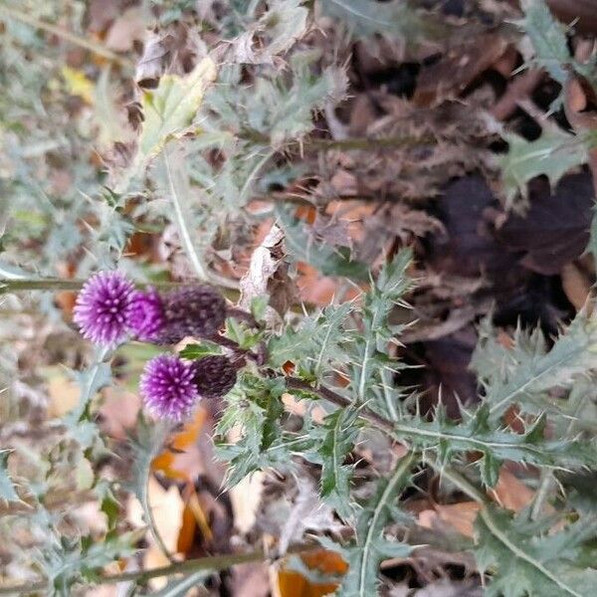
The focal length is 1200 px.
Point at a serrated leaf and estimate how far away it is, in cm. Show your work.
Pixel: (494, 441)
Endpoints: (394, 425), (595, 455)
Size in the image = √((595 - 394)² + (455 - 425)²) = 203 px
Real size ≈ 5.5 cm
Distance from the camera = focal length · real size / size in the image = 1200 · 5.5 / 203 = 32.5 cm
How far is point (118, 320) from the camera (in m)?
0.30
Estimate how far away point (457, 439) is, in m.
0.33
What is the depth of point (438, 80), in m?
0.45
